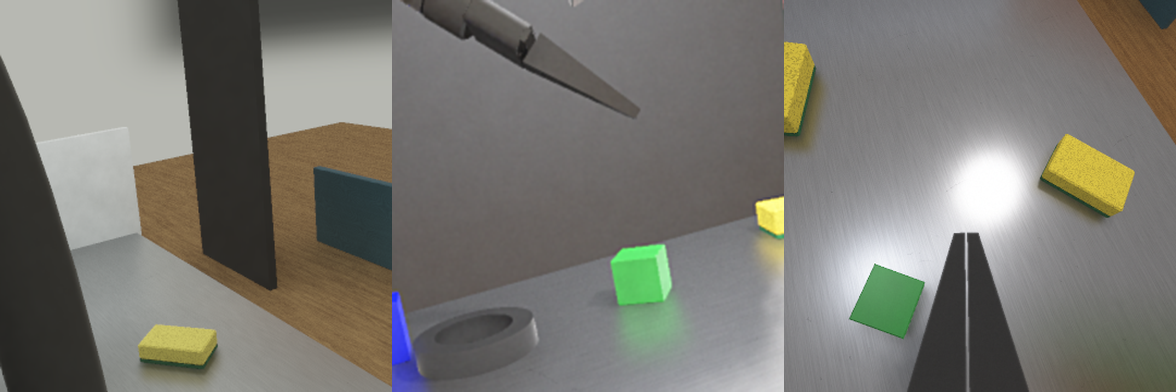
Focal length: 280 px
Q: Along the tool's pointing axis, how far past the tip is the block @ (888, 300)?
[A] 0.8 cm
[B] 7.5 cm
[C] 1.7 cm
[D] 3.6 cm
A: [B]
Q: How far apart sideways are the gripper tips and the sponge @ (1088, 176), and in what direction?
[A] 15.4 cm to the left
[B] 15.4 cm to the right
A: [B]
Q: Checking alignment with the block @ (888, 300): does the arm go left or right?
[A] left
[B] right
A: [A]
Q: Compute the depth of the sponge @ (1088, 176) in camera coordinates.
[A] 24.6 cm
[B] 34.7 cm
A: [B]
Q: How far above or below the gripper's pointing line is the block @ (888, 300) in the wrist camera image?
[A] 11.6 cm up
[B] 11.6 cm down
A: [B]
